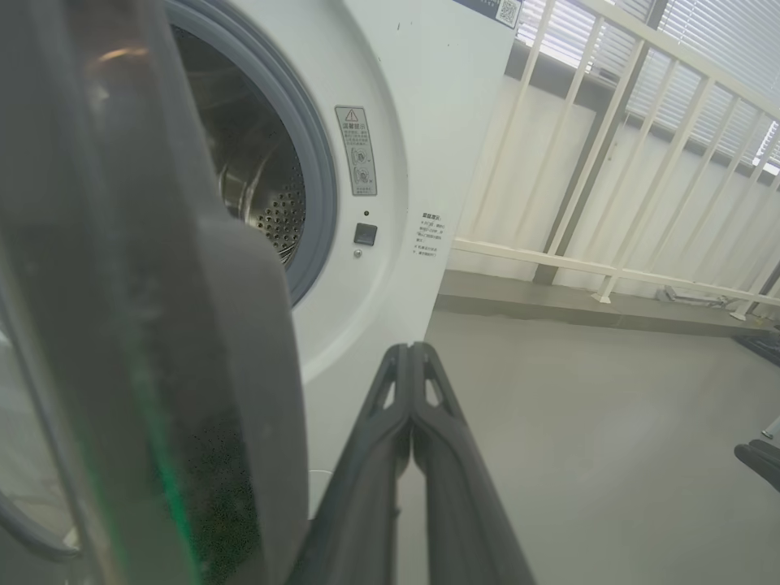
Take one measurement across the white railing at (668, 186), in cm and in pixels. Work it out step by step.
True span: about 84.0 cm
Endpoints: (627, 279), (720, 69)
Span in pixels = sqrt((720 - 627)^2 + (279 - 69)^2) = 230 px
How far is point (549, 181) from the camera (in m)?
1.46
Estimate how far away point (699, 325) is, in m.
1.76
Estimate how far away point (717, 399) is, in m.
1.27
